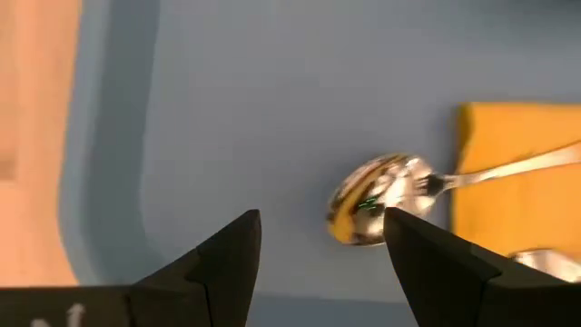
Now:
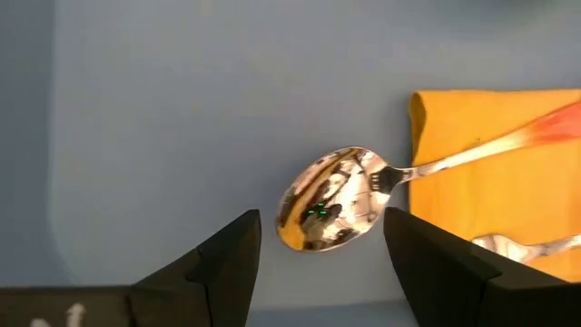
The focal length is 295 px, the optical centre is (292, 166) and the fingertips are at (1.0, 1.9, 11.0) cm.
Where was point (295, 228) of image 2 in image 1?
[344, 222]
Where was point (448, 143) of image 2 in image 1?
[496, 153]
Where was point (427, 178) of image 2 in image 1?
[473, 186]
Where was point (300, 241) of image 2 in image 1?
[347, 234]
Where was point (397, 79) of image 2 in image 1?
[448, 93]
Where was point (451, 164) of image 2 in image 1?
[499, 175]
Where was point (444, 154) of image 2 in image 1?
[491, 165]
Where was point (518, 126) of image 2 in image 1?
[571, 142]
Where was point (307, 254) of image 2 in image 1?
[353, 248]
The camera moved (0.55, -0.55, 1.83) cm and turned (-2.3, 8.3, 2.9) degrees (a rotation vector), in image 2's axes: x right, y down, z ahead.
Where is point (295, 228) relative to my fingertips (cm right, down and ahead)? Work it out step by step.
Same point in image 1: (344, 222)
Lens distortion: small
Without the rotation = (344, 222) rotated by (2.3, -8.3, -2.9) degrees = (303, 207)
Parallax in y = 207 − 228 = -21 px
Pixels from centre = 207 − 166 = 41 px
Depth = (focal length × move down − pixels from centre × move ahead) / parallax = (295 × (-0.55) − 41 × 1.83) / (-21) = (-162.25 − 75.03) / (-21) = -237.28 / (-21) = 11.3 cm
Right of the camera = (x − centre x) × depth / focal length = (295 − 292) × 11.3 / 295 = 0.1 cm
Down from the camera = (y − centre y) × depth / focal length = (228 − 166) × 11.3 / 295 = 2.4 cm
From the fingertips = (right, down, depth) − fingertips = (0.1, 2.4, 11.3) − (1.0, 1.9, 11.0) = (-0.9, 0.5, 0.3) cm
Between the fingers? yes
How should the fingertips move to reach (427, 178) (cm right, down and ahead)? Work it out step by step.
Same point in image 1: (473, 186)
Lens distortion: small, but there's too little parallax to triangulate reliably
Depth by eye ≈ 15.4 cm
Right of the camera = (x − centre x) × depth / focal length = (427 − 292) × 15.4 / 295 = 7.0 cm
Down from the camera = (y − centre y) × depth / focal length = (178 − 166) × 15.4 / 295 = 0.6 cm
From the fingertips = (right, down, depth) − fingertips = (7.0, 0.6, 15.4) − (1.0, 1.9, 11.0) = (6.0, -1.3, 4.4) cm
Between the fingers? no
